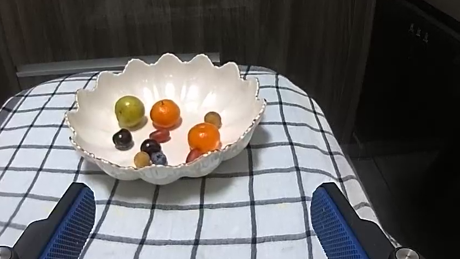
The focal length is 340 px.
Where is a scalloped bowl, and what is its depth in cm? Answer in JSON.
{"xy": [231, 89], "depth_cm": 54.5}
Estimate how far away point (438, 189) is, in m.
0.54
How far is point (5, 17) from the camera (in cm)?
79.3
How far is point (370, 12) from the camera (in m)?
0.79
